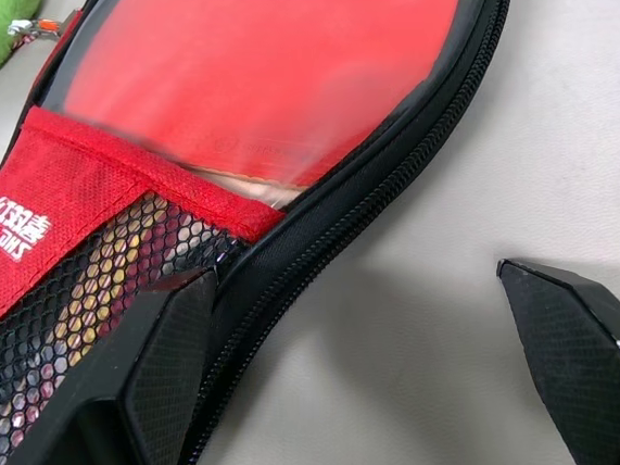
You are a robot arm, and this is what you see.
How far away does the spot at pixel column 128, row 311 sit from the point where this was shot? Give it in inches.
Looks like 2.9 in.
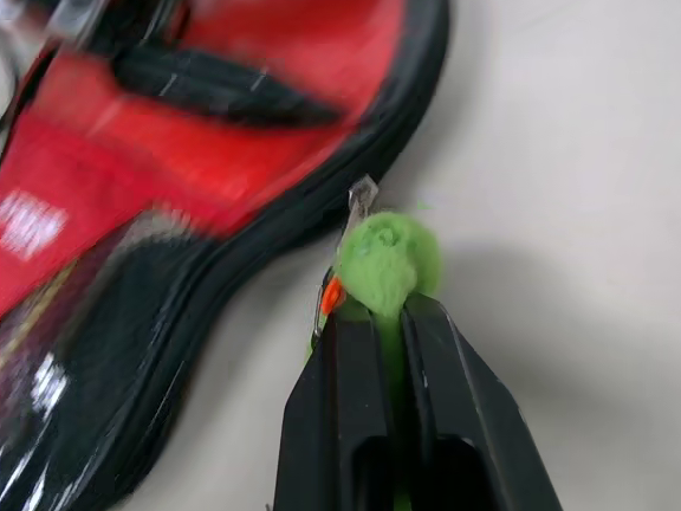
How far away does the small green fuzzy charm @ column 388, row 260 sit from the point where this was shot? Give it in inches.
Looks like 3.5 in.
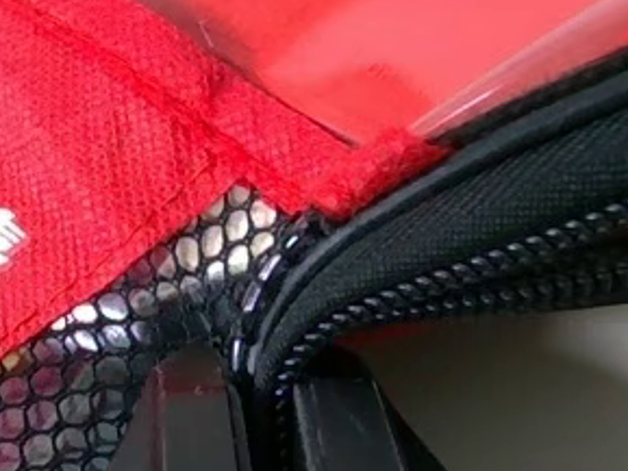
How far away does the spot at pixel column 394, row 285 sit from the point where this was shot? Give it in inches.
Looks like 3.0 in.
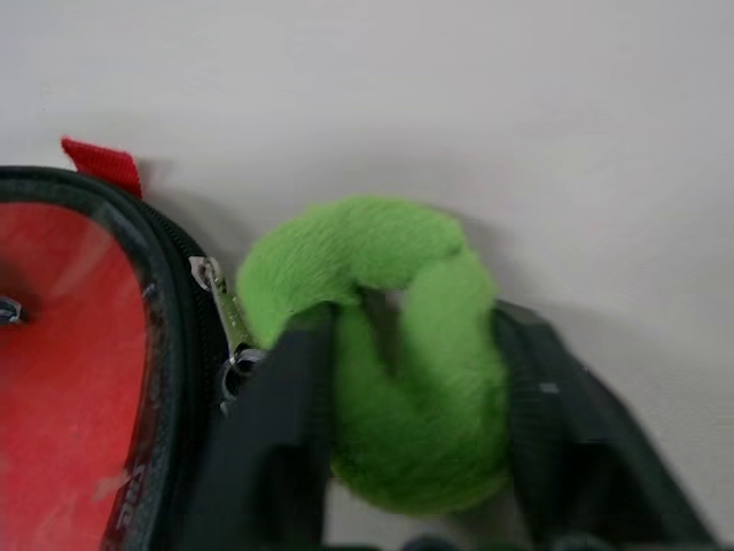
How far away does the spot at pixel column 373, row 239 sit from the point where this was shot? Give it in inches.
Looks like 3.8 in.
